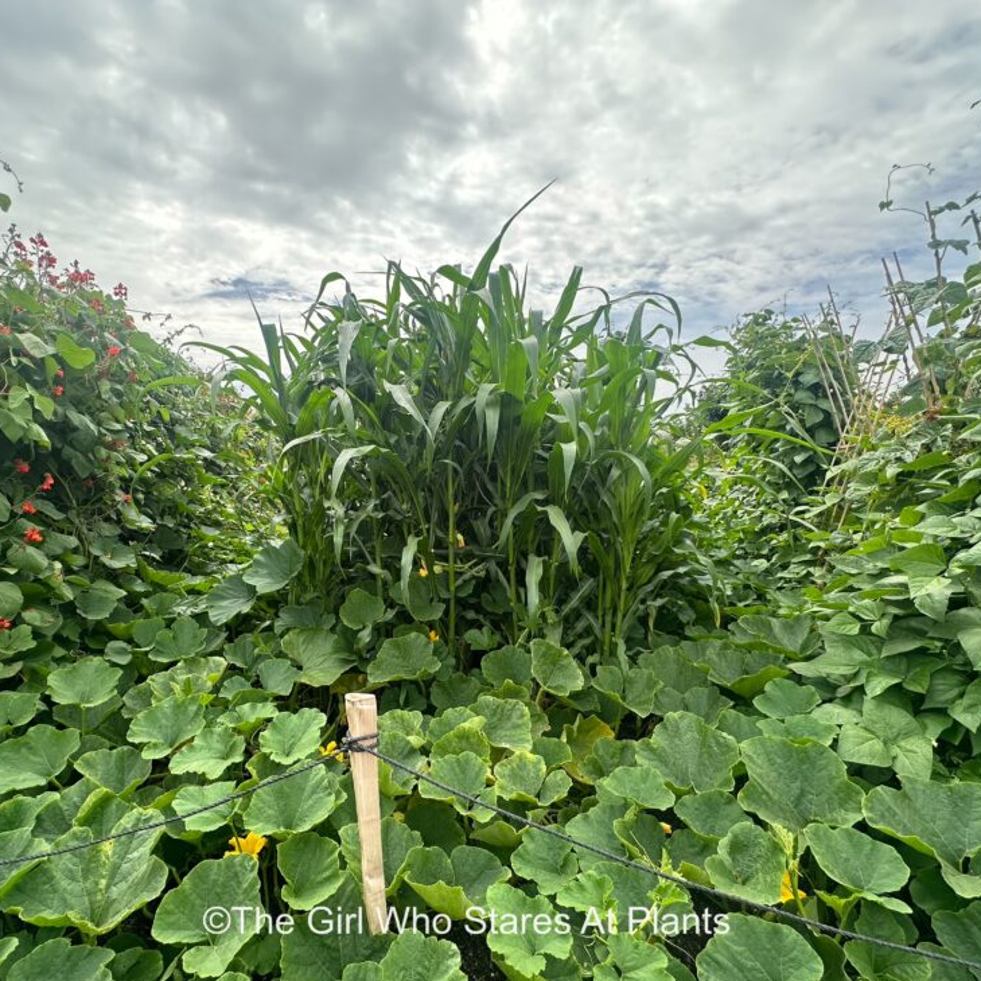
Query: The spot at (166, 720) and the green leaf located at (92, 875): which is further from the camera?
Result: spot at (166, 720)
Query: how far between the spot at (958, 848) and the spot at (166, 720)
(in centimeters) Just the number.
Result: 146.2
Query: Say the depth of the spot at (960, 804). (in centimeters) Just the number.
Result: 118.0
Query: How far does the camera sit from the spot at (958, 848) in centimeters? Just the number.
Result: 114.7
